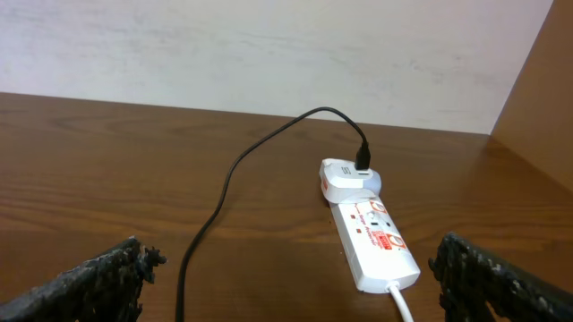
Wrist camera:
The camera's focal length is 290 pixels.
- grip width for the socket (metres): 0.066
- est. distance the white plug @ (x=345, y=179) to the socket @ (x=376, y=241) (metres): 0.079
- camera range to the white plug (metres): 0.347
